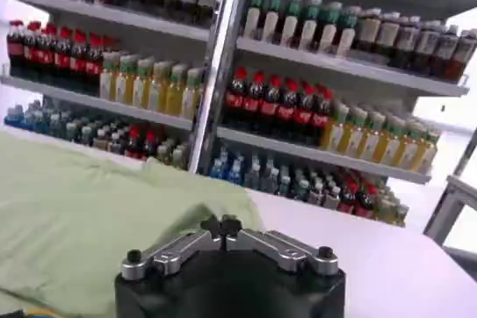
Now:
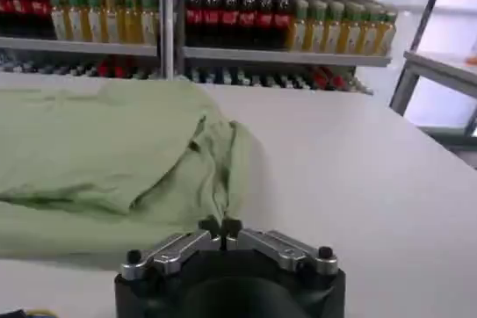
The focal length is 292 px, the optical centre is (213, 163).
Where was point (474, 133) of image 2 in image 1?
out of view
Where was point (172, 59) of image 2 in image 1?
[203, 134]
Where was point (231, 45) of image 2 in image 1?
[265, 133]
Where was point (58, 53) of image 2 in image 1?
[97, 109]
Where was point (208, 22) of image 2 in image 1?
[247, 108]
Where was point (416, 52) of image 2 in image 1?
[460, 177]
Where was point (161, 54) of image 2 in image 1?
[194, 128]
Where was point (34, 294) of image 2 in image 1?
out of view
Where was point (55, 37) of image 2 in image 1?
[99, 95]
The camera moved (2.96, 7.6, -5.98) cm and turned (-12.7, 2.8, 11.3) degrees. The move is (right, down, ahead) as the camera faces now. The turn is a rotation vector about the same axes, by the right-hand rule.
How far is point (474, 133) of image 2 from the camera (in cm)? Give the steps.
Same point in image 1: out of view, so can't triangulate
Estimated depth ≈ 211.5 cm
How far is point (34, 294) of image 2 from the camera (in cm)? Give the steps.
Same point in image 1: out of view, so can't triangulate
Estimated depth ≈ 18.5 cm
